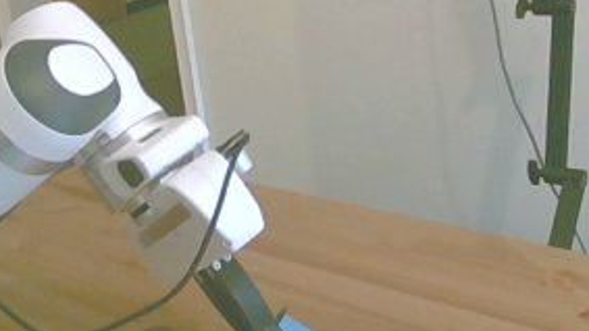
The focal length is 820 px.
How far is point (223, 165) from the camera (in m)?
0.622
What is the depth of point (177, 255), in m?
0.691
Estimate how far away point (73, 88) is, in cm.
59.5
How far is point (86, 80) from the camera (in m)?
0.612
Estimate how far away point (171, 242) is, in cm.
68.8
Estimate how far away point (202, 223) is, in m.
0.618
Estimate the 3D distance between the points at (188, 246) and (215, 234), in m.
0.064
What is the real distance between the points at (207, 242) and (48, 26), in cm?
21.4
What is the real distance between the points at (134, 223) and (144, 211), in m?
0.070
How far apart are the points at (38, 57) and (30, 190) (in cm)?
10.7
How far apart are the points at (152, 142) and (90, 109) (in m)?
0.063
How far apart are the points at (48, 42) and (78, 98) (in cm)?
5.1
